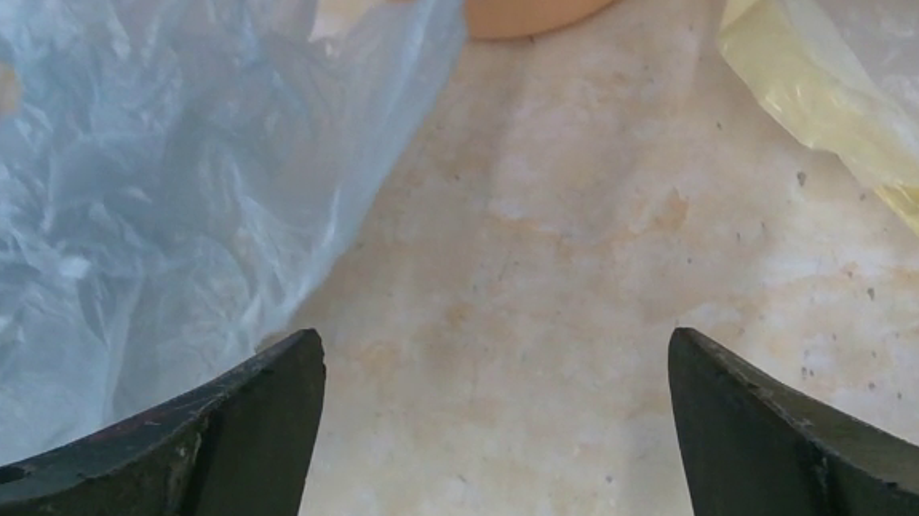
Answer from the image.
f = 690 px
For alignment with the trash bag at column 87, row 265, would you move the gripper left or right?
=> left
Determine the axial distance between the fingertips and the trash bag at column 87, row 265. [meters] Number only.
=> 0.05
